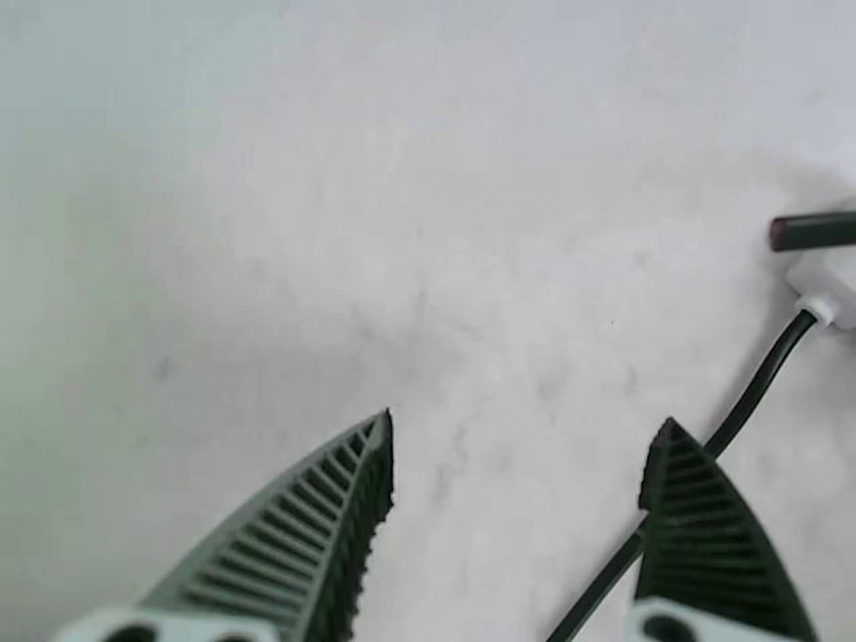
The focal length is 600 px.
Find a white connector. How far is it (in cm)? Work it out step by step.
Position in the image: (821, 274)
Edges: (821, 250), (821, 323)
Size in the image = 323 − 250 = 73 px
Physical size ≈ 2.4 cm
Distance = focal length × physical size / size in the image = 600 × 2.4 / 73 = 19.7 cm
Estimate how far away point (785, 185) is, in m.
0.23
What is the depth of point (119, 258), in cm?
22.1
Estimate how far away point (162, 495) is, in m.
0.20
